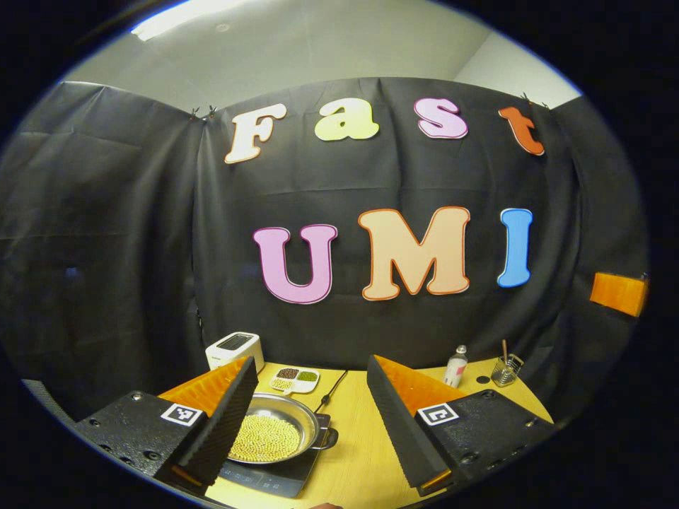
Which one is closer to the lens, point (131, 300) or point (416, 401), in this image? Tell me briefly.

Point (416, 401), by the look of it.

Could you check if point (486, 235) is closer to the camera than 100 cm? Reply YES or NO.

YES.

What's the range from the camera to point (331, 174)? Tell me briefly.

Roughly 71.0 cm from the viewpoint.

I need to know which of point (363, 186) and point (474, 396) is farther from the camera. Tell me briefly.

The farther one is point (363, 186).

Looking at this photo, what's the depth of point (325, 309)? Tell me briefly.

Around 72.8 cm.

